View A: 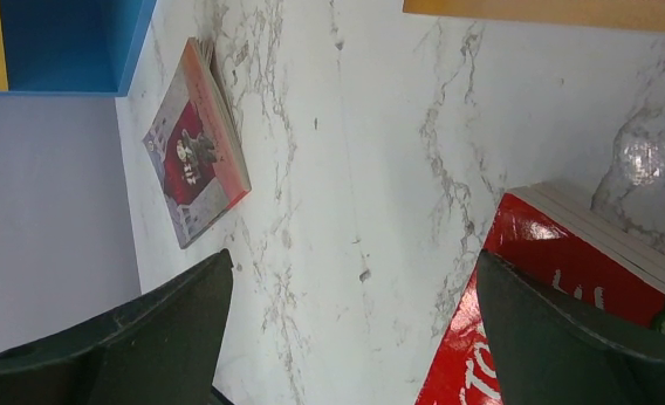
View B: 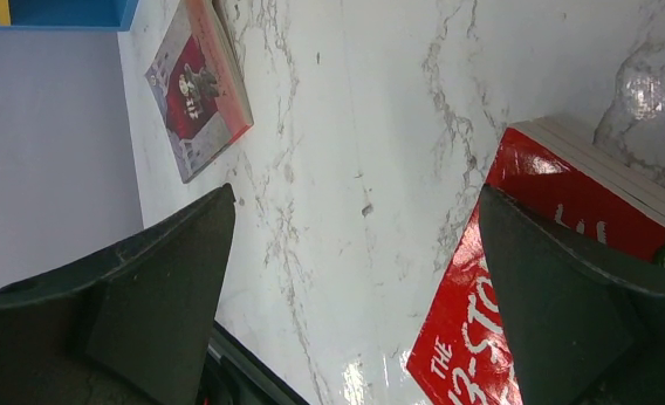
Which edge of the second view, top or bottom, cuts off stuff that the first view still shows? Top
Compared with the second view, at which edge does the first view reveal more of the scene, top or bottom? Top
